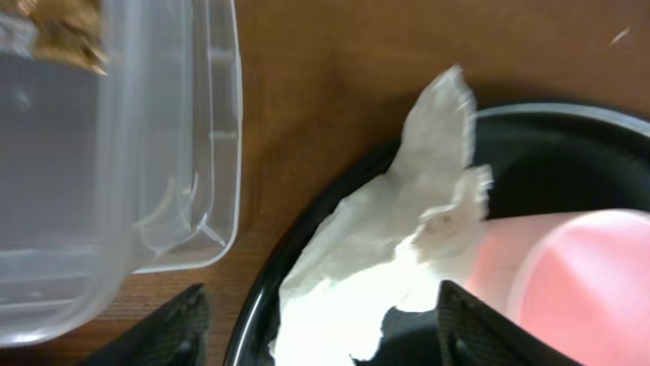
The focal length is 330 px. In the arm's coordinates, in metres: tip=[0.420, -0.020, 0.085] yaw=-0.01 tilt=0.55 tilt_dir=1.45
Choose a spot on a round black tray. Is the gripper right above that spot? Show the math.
Round black tray: at (565, 150)
Where the gripper would land: (315, 269)
Offset right in the picture ~ 0.159 m
Offset up in the picture ~ 0.067 m
Picture right, in the arm's axes = (cos(yaw), sin(yaw)) = (cos(-0.01), sin(-0.01)) = (1.000, -0.010)
Picture up, in the arm's axes = (-sin(yaw), cos(yaw)) = (0.010, 1.000)
Move = offset right * picture right + offset up * picture up = 0.159 * (1.000, -0.010) + 0.067 * (0.010, 1.000) = (0.160, 0.065) m
Goal = tip + move = (0.420, -0.020) + (0.160, 0.065) = (0.580, 0.045) m
Length of the move = sqrt(0.160**2 + 0.065**2) = 0.173 m
Lined up (within 0.02 m)? 0.173 >= 0.02, so no
